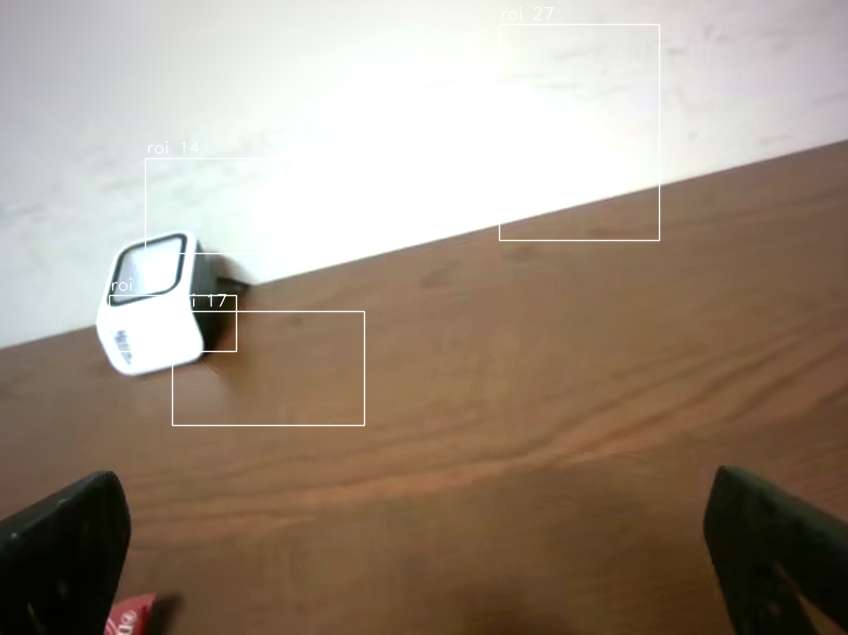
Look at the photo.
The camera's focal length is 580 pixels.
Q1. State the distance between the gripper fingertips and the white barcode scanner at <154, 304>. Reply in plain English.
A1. Estimated at 44.7 centimeters.

